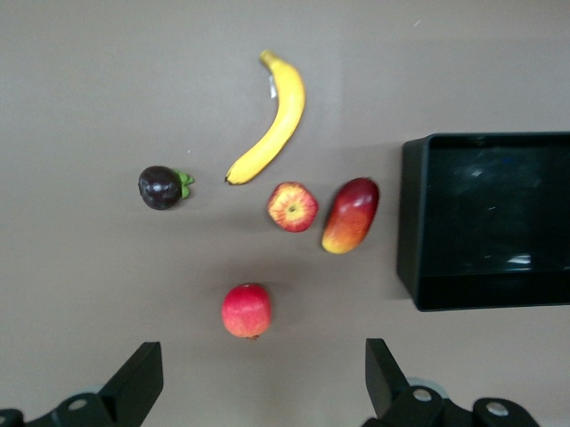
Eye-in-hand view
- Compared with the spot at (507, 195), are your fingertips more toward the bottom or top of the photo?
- The fingertips are nearer the bottom of the photo than the spot at (507, 195).
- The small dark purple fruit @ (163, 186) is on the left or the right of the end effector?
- Pretty sure it's left.
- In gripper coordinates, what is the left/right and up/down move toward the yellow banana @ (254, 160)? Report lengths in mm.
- Go 37 millimetres left and 113 millimetres up.
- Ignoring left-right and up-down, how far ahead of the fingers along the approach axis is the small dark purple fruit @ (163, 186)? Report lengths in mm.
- The small dark purple fruit @ (163, 186): 313 millimetres.
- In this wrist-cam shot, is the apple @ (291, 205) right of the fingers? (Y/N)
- Y
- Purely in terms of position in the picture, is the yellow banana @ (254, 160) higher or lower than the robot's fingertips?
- In the picture, the yellow banana @ (254, 160) appears higher than the robot's fingertips.
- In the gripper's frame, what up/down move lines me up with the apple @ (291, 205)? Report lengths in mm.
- The gripper should go 52 millimetres up.
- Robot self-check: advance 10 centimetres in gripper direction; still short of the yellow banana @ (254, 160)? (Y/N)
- Y
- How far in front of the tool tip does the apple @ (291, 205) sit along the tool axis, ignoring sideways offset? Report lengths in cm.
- About 31 centimetres.
